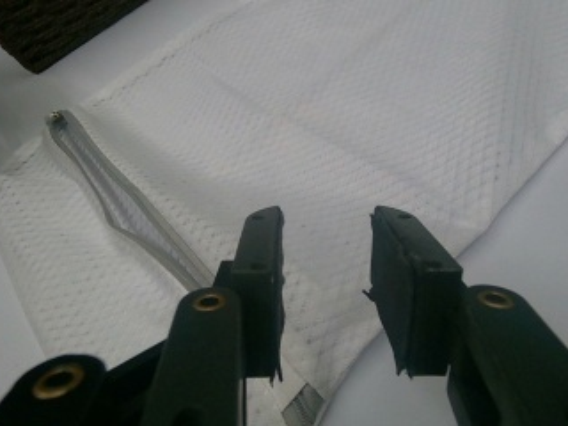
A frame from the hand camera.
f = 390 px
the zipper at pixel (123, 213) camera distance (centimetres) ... 23.6
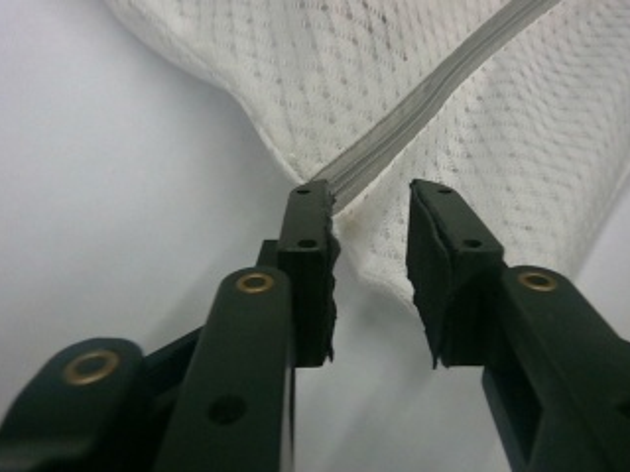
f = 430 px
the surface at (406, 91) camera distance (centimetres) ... 15.8
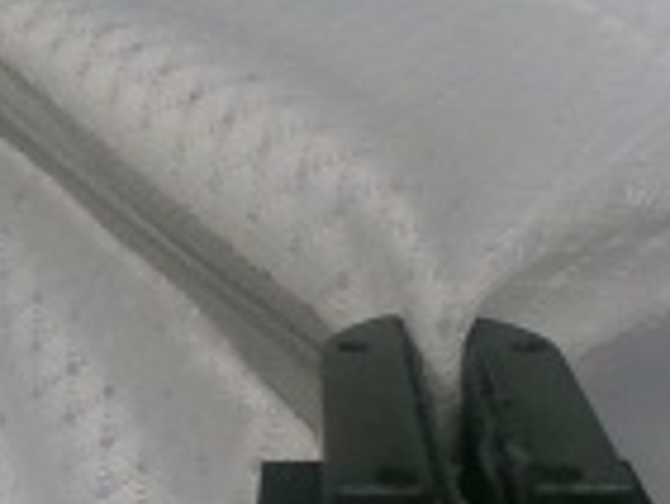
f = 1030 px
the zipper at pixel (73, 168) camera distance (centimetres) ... 17.4
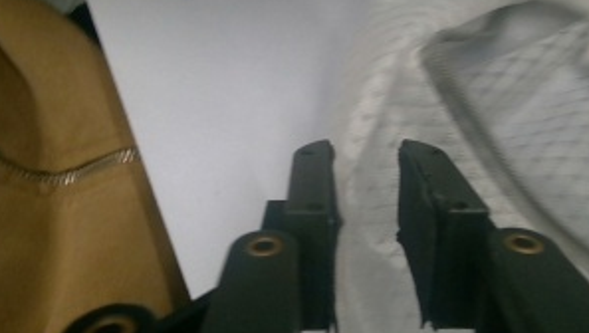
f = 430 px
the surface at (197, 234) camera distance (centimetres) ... 15.4
